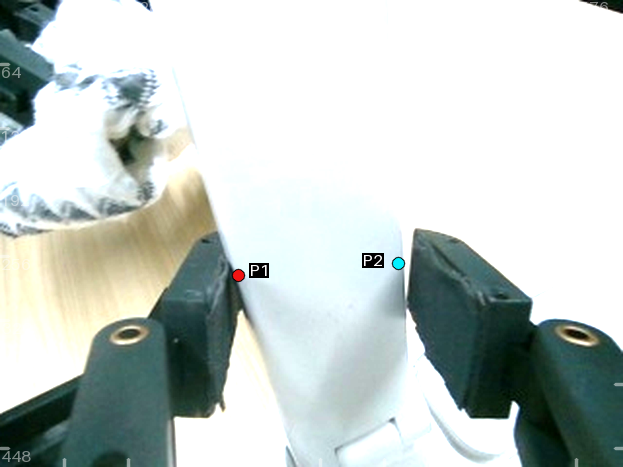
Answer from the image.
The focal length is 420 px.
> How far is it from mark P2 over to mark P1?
3.3 cm
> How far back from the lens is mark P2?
9.0 cm
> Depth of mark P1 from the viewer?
8.5 cm
